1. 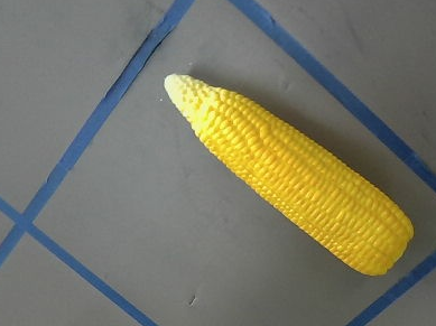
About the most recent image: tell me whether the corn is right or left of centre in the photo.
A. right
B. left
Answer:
A
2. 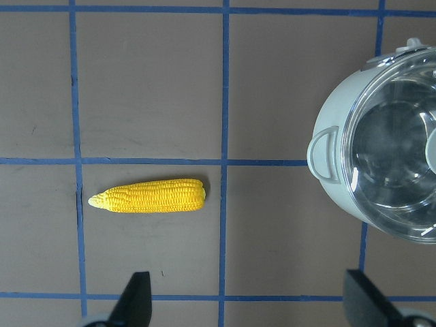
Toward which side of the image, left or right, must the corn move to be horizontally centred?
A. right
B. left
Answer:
A
